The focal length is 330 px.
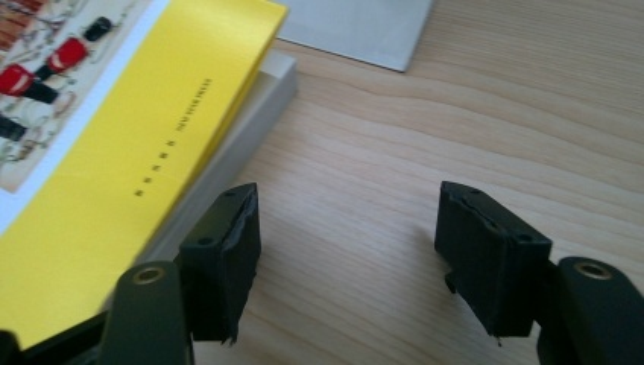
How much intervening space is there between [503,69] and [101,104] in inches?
6.41

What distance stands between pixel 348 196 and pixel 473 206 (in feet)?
0.16

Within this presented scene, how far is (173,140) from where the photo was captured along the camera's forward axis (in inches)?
3.85

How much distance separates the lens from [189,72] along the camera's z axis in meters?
0.10

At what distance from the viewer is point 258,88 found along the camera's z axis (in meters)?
0.12

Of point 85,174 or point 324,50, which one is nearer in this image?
point 85,174

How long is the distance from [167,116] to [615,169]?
0.524ft

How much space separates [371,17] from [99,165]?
0.467ft

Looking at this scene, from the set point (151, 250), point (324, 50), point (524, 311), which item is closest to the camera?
point (524, 311)

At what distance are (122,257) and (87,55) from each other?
0.224ft

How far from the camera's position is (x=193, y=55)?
0.344 feet

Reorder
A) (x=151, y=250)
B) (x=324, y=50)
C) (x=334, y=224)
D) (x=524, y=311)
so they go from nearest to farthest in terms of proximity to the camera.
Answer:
(x=524, y=311), (x=151, y=250), (x=334, y=224), (x=324, y=50)

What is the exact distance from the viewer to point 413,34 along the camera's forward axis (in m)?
0.16

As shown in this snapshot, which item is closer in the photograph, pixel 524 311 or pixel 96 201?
pixel 524 311

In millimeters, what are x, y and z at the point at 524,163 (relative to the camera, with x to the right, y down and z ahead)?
(77, -7, 125)

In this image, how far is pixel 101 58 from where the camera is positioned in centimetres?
10.6

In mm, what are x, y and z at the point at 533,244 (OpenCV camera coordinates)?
(40, 12, 61)

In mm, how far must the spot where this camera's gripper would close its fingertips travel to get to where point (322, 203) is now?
9

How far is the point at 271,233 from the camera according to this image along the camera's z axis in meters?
0.11

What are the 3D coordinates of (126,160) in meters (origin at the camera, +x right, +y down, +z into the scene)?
(-0.057, -0.006, 0.096)

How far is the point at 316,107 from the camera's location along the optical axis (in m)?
0.14

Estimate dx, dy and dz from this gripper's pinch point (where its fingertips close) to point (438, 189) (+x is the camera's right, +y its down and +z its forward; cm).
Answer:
(3.3, -0.4, 0.7)

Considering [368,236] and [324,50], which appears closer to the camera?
[368,236]

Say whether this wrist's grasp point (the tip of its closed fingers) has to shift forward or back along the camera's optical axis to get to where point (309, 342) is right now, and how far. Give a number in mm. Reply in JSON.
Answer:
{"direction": "back", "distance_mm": 19}

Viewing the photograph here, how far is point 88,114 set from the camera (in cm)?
10.0

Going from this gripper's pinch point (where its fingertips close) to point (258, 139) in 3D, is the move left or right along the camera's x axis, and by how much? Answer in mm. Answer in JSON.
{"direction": "left", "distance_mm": 33}

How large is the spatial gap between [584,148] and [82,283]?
17.4cm
